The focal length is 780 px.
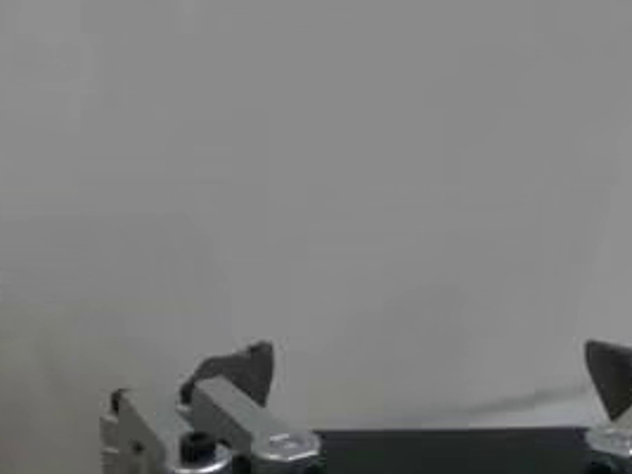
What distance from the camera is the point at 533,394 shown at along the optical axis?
0.675 m

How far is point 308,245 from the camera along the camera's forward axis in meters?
0.687

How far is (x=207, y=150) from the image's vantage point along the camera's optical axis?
27.05 inches

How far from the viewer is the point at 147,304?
718 millimetres

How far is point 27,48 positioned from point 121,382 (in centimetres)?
30.8

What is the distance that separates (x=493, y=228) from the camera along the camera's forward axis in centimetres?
66.0

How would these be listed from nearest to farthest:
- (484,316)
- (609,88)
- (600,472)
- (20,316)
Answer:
1. (600,472)
2. (609,88)
3. (484,316)
4. (20,316)

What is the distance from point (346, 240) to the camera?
0.681 meters

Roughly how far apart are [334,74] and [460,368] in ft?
0.910

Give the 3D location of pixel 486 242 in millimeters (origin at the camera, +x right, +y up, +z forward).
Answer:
(148, -5, 663)

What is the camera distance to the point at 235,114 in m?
0.678

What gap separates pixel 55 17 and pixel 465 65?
1.178 ft

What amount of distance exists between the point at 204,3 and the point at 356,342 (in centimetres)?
32.2

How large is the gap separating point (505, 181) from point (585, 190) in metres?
0.069

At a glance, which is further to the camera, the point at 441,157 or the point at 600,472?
the point at 441,157

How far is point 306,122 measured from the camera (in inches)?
26.36

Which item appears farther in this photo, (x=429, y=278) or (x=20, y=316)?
(x=20, y=316)

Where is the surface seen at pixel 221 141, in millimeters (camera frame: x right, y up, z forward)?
(-81, 84, 684)

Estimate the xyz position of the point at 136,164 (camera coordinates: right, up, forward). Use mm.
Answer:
(-156, 64, 699)

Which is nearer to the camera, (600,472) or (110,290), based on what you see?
(600,472)

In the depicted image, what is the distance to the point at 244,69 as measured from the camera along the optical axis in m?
0.670

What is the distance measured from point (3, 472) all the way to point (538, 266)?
524mm

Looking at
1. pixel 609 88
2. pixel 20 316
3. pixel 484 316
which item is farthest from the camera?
pixel 20 316
